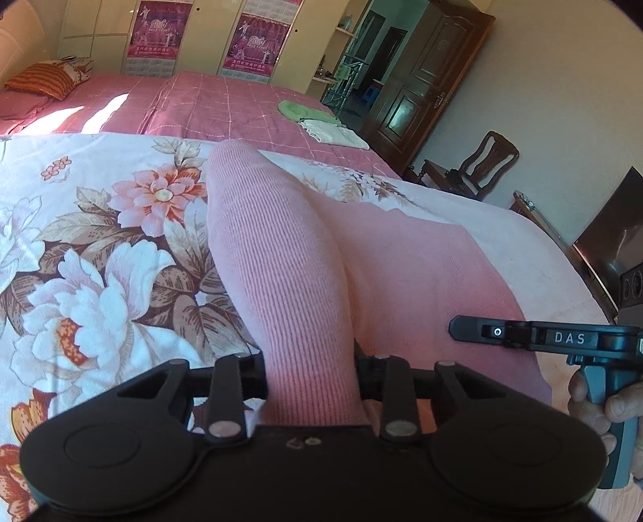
**Question:** Depth estimate for the pink knit garment at (289,257), please. Report lengths in millimetres.
**Answer:** 121 mm.

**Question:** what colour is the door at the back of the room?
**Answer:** the door is brown.

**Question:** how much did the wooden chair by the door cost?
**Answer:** can't tell from the photo

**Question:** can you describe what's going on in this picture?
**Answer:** a black gripper is at a pink knit garment on a floral bedspread, with a hand holding another gripper on the right and a bedroom with a wooden chair and an open door behind.

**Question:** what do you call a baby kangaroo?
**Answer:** a joey

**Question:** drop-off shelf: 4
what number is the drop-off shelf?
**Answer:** the drop-off shelf is number 4.

